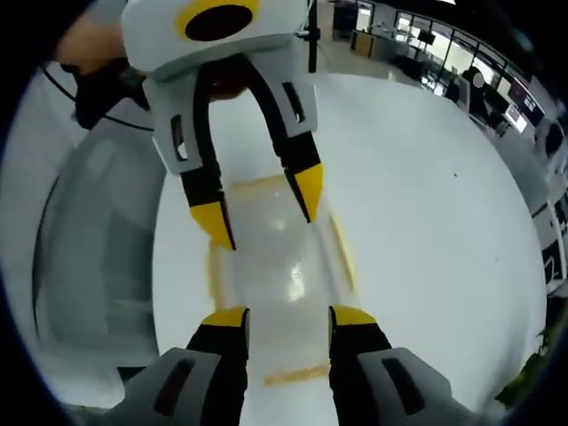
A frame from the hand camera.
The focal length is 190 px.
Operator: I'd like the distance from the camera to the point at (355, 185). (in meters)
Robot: 0.269 m
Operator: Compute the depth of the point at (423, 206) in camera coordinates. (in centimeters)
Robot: 25.1 cm
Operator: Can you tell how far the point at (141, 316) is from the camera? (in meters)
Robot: 0.178 m
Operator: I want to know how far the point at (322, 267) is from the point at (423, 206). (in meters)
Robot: 0.204 m
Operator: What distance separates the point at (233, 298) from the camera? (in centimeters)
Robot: 19.9 cm
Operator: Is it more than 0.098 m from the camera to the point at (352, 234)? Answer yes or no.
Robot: yes
